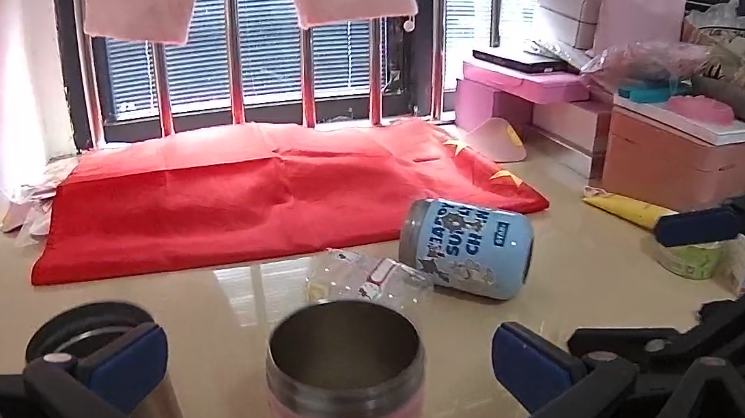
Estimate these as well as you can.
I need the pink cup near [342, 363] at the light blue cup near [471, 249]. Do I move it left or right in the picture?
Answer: Right.
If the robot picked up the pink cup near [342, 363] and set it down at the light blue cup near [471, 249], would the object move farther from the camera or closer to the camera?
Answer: Farther.
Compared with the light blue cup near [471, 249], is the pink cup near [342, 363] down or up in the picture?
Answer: Down.
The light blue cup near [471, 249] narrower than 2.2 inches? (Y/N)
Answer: N.
